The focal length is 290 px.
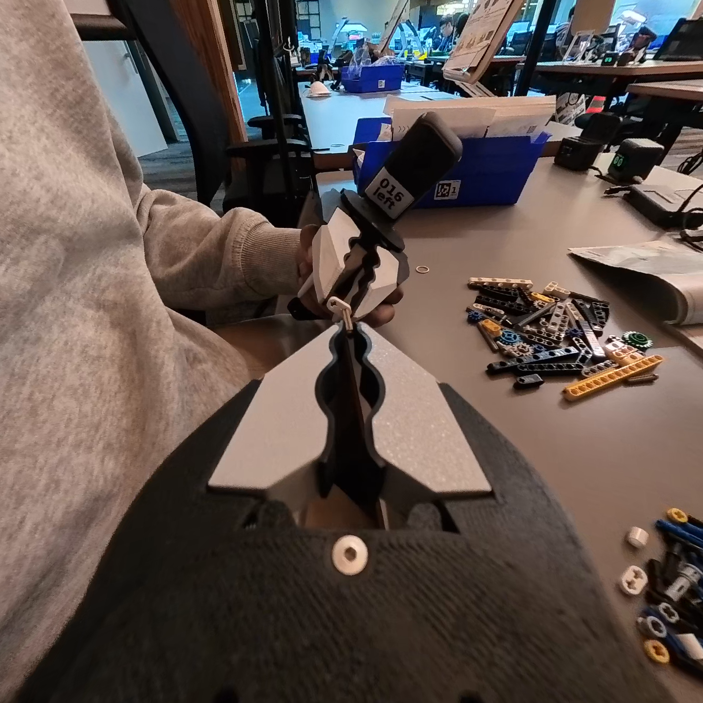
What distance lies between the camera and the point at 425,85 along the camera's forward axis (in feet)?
13.512

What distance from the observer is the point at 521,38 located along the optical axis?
12.437 feet

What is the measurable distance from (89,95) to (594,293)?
0.481 metres

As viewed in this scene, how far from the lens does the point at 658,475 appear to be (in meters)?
0.194

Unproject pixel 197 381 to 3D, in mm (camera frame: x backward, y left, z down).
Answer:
(-212, 111, 22)

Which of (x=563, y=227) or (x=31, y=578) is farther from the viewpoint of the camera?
(x=563, y=227)

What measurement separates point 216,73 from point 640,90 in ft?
7.274

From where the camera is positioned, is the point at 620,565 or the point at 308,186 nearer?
the point at 620,565

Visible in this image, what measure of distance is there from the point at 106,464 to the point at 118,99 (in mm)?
4606

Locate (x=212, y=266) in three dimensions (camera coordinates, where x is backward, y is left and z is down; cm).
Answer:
(-31.2, 14.7, -9.0)

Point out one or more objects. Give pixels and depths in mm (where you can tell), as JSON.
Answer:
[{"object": "grey table", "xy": [542, 438], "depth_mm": 214}, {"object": "yellow beam", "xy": [612, 376], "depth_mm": 243}, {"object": "blue bin", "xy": [490, 171], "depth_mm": 475}, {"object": "thin tan axle", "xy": [347, 319]}, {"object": "booklet", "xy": [646, 274]}]

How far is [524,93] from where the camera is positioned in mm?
1354

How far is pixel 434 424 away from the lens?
0.079m

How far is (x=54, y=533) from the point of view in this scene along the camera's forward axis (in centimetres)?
12.2

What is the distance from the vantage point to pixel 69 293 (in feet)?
0.552

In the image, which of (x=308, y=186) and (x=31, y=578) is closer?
(x=31, y=578)

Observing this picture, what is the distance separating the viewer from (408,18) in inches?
182.80

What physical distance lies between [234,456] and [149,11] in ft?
4.135
